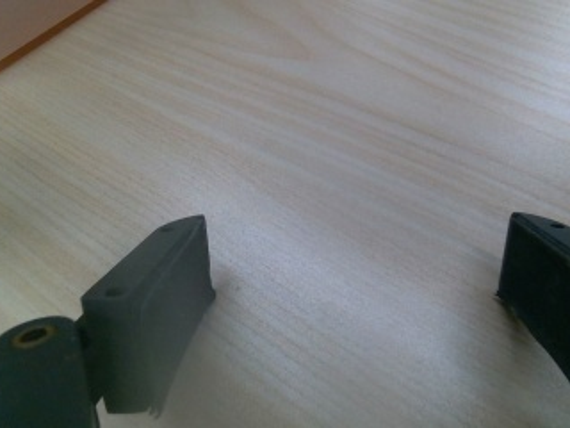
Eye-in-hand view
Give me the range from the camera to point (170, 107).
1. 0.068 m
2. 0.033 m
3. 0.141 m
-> 3
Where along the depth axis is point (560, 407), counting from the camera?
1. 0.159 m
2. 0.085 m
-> 2
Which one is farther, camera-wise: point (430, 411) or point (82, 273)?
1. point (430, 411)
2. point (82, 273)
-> 2
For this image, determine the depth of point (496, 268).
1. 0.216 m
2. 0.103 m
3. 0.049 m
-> 2
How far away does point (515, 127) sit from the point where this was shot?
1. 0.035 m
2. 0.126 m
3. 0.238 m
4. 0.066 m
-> 2
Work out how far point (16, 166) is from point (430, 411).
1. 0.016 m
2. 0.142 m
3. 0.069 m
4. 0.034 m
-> 2
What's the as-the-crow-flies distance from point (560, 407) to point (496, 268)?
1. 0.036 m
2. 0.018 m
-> 1
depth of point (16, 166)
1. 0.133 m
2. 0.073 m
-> 1
